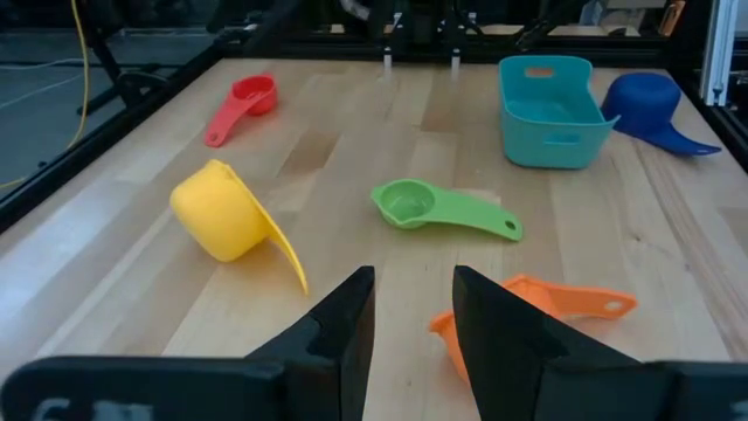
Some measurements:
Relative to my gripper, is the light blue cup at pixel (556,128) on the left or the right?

Right

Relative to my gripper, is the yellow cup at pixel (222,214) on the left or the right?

Left

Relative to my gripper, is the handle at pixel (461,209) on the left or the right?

Right

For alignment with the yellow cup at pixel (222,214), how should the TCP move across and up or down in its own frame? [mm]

Left: 127 mm and down: 41 mm

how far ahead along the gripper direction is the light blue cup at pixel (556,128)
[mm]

269 mm

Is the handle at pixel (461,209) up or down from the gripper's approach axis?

Down

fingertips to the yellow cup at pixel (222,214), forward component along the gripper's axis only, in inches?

6.6 in

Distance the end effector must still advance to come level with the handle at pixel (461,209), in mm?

216 mm

